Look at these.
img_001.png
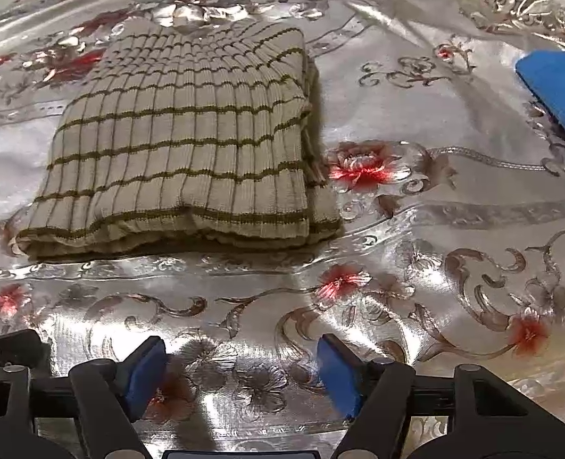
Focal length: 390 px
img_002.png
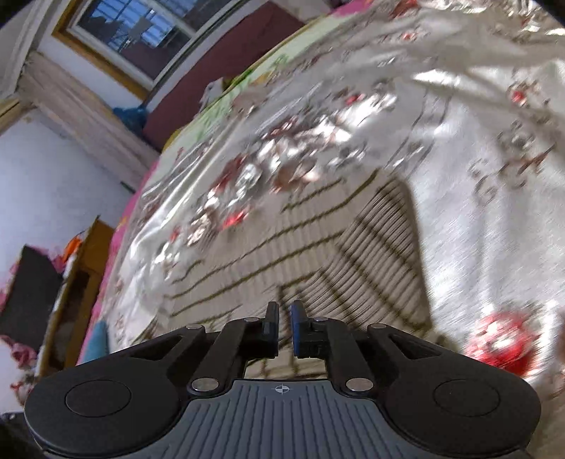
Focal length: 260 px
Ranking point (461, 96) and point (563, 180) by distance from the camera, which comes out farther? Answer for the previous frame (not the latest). Point (461, 96).
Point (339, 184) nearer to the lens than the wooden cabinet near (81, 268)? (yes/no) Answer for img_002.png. Yes.
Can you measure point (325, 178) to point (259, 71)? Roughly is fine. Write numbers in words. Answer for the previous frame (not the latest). Nine centimetres.
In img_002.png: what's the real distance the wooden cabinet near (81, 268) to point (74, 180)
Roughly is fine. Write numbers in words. One hundred thirteen centimetres.
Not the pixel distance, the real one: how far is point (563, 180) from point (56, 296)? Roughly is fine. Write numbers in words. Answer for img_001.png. Thirty-six centimetres.
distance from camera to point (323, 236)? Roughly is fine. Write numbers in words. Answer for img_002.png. Twenty-three centimetres.
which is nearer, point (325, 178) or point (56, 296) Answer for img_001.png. Point (56, 296).
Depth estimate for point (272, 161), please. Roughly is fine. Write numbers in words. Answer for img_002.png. Thirty-eight centimetres.
